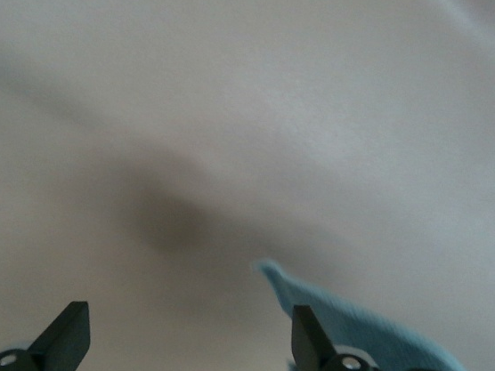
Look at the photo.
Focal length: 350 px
Query: Starting from the current fingertip position, how should the arm move in the gripper frame to reach the cloth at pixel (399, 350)? Give it in centimeters. Answer in JSON. Use signs: + is right and up and forward.
Result: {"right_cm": 10.8, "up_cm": -2.1, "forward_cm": 1.3}
